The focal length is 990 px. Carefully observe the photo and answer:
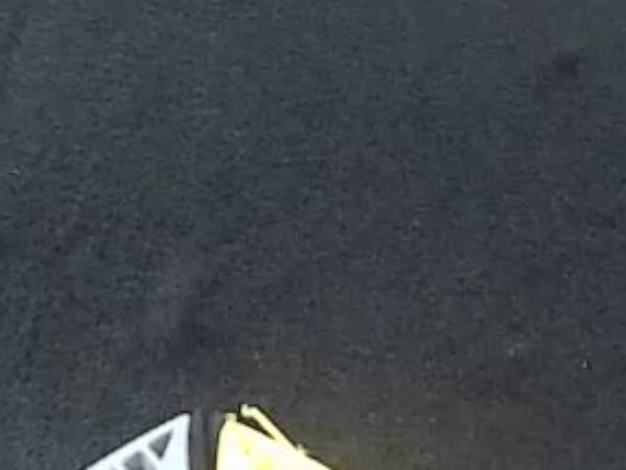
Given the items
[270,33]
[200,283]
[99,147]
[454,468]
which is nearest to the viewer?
[454,468]

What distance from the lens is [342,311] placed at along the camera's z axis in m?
0.229

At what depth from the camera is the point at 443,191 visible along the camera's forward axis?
0.839 feet

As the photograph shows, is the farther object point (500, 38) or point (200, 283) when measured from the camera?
point (500, 38)

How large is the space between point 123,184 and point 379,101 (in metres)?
0.075

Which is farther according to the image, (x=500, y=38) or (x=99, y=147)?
(x=500, y=38)

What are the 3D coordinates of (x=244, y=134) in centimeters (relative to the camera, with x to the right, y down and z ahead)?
(-1.8, -2.7, 26.5)

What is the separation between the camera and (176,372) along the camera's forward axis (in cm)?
21.5

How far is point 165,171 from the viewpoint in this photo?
10.00 inches

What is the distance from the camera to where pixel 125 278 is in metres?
0.231

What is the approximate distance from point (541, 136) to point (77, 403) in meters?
0.142

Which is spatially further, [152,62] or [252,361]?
[152,62]

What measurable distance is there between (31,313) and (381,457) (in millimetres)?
85

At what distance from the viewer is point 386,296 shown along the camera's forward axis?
23.3cm

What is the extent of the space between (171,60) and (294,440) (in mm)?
124

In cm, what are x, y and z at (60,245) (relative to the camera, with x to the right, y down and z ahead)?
(-6.1, 0.3, 23.6)

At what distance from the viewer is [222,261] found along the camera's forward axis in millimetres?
236

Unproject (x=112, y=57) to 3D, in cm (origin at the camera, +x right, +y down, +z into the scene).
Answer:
(-5.7, -5.0, 28.1)

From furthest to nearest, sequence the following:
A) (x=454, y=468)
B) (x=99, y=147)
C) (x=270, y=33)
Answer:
(x=270, y=33) → (x=99, y=147) → (x=454, y=468)

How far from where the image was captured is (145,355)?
0.715 feet

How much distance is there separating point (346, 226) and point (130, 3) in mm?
105

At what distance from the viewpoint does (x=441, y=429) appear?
0.211 m

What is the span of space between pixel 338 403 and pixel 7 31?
0.495 ft
